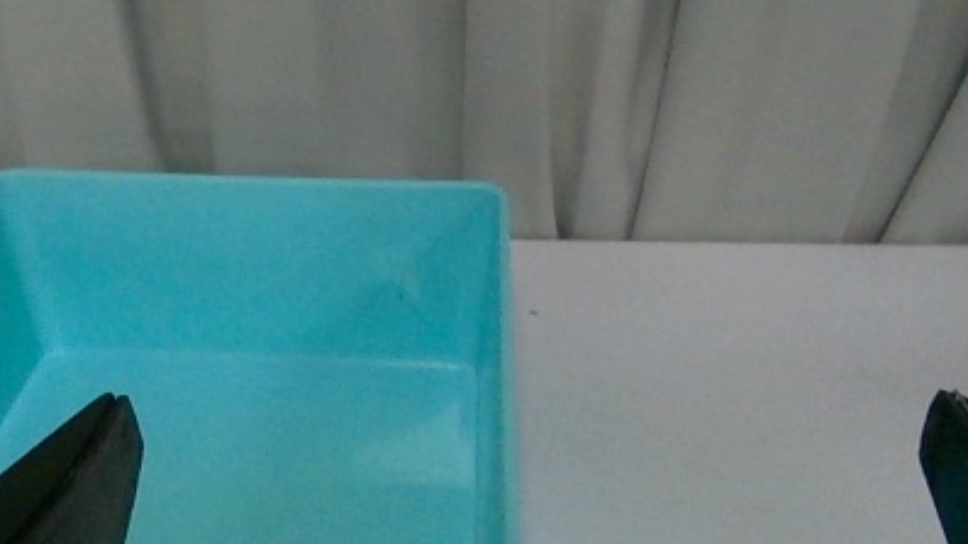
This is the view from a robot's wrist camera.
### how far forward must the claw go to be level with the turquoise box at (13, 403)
Approximately 28 cm.

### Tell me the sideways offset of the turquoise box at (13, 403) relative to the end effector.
21 cm to the left or so.

